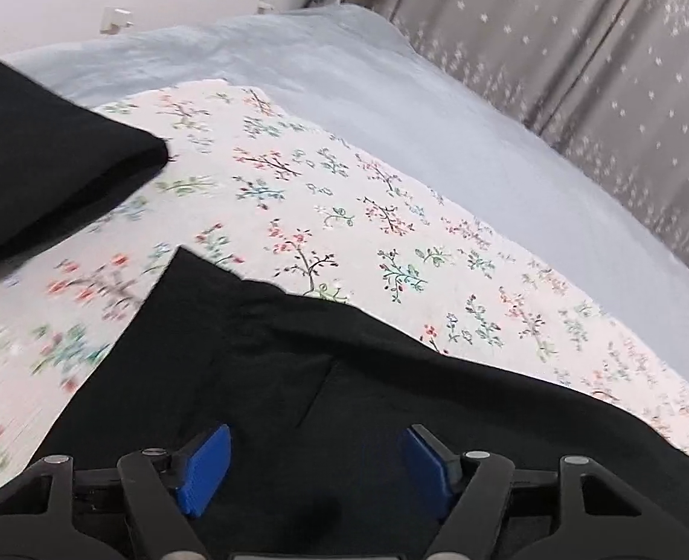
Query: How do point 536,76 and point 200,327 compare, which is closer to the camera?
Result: point 200,327
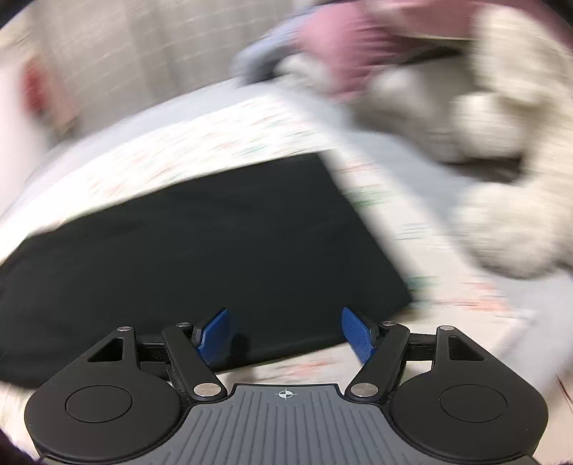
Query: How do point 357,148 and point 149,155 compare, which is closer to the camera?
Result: point 357,148
